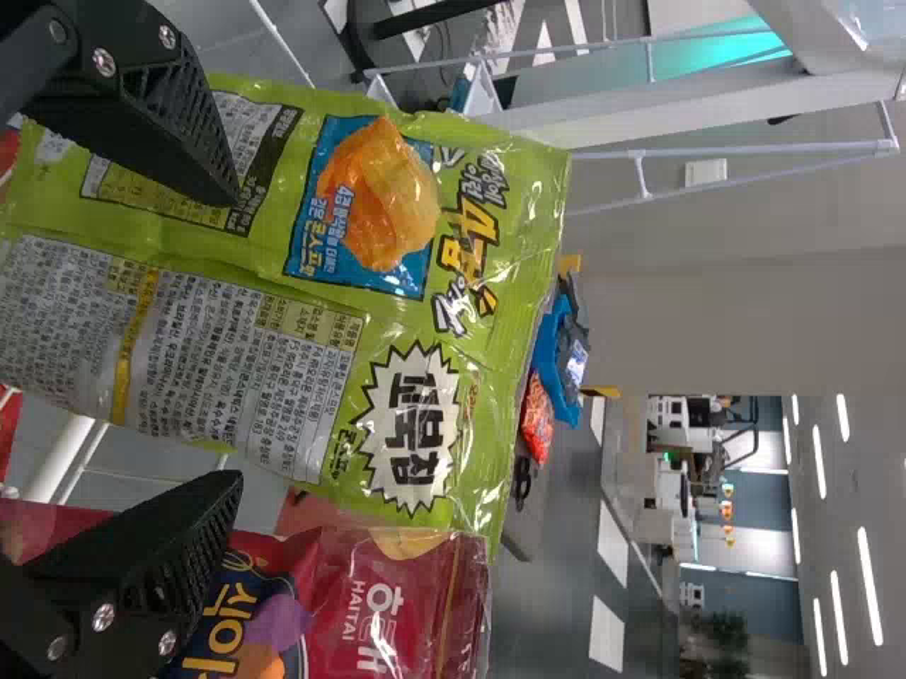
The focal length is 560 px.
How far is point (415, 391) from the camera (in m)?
0.187
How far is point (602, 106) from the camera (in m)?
0.222
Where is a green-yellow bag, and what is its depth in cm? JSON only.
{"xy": [249, 328], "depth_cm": 18.4}
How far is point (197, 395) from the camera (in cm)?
18.3
